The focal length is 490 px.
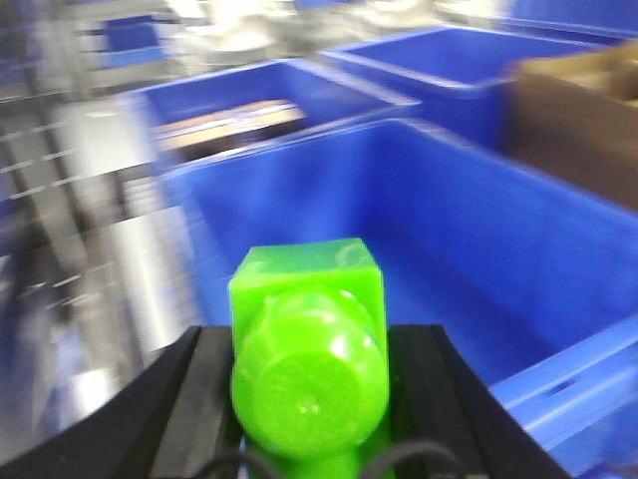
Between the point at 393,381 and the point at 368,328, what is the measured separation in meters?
0.01

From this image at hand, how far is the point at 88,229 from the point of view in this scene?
0.77 meters

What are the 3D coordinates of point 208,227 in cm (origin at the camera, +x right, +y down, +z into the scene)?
(-12.1, 1.1, 60.3)

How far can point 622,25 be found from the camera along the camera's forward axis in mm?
874

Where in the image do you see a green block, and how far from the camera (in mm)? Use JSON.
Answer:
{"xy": [307, 288], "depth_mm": 100}

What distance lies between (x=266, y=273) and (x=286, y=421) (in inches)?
1.14

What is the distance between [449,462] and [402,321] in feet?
1.63

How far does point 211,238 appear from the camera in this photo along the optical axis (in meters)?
0.61

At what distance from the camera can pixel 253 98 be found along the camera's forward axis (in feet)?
3.43

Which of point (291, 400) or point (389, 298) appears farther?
point (389, 298)

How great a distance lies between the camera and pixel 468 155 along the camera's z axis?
528mm

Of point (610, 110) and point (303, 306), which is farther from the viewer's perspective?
point (610, 110)

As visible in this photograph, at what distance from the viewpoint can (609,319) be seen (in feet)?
1.36

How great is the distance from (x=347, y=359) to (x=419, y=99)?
2.587ft

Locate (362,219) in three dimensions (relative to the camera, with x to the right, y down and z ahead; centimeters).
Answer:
(7.6, 0.2, 68.8)

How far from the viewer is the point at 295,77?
103.6 centimetres

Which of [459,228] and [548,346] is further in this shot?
[459,228]

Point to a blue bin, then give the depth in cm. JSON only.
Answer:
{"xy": [448, 229], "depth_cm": 59.0}

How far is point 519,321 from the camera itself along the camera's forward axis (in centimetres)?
51.4
